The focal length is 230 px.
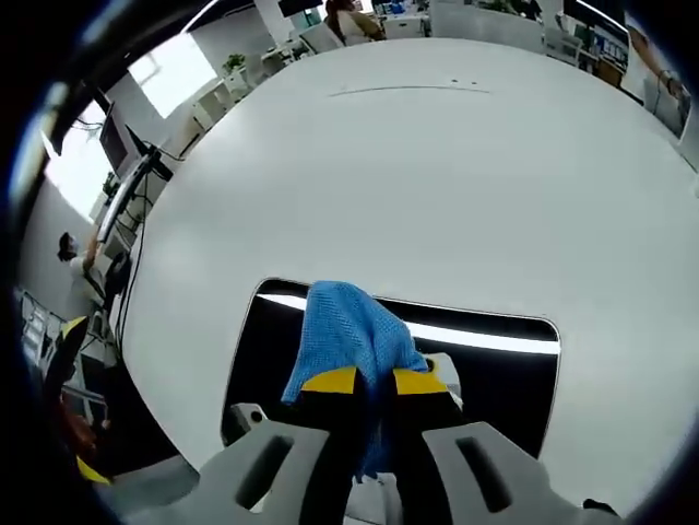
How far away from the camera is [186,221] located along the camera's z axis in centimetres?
27.8

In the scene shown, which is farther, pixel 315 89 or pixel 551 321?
pixel 315 89

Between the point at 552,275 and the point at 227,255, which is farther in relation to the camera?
the point at 227,255

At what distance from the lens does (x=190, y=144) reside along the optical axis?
130.65 inches

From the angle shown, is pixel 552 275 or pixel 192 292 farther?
pixel 192 292

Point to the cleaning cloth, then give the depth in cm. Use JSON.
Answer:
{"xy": [347, 334], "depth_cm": 11.5}

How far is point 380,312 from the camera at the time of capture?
0.118 m

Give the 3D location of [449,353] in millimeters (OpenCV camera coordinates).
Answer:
(53, 52, 123)

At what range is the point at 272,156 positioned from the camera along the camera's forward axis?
10.85 inches

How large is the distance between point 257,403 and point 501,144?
33.6 cm

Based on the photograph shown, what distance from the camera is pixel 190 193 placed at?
0.319m

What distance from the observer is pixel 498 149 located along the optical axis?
190mm

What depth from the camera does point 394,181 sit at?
0.199m

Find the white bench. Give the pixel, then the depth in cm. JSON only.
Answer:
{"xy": [437, 175], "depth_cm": 19.1}

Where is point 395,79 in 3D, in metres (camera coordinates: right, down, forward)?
(0.063, -0.345, 0.318)

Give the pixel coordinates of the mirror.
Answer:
(497, 372)

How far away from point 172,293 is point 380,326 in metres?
0.275

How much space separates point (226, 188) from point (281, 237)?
0.163 metres

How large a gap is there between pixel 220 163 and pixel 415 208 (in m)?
0.361

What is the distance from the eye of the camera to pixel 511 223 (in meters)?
0.153
